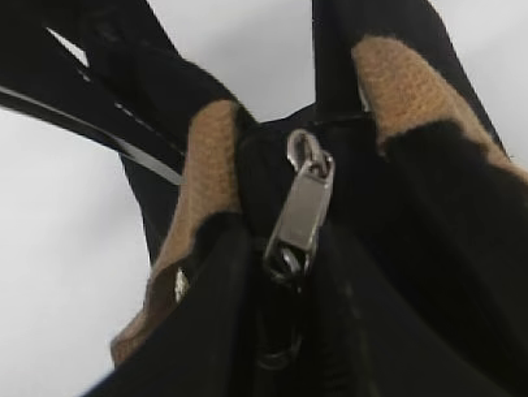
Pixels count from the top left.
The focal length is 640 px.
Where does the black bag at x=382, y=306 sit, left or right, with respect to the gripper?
Right.
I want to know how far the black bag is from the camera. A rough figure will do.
90 millimeters.
